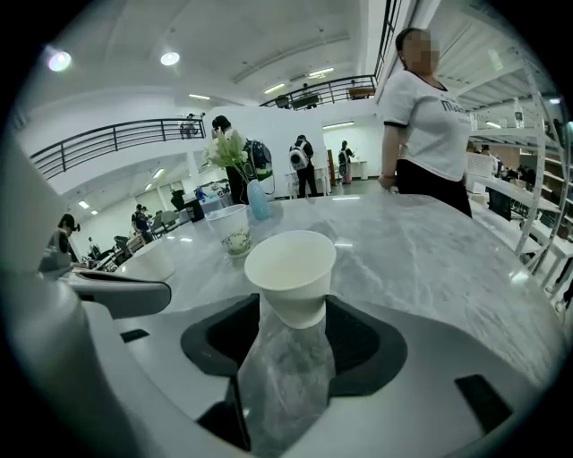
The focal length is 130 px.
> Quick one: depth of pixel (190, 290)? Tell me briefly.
It's 18 centimeters away.
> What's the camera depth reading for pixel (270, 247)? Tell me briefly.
Around 11 centimeters.
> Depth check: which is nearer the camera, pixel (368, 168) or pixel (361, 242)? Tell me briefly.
Pixel (361, 242) is closer.
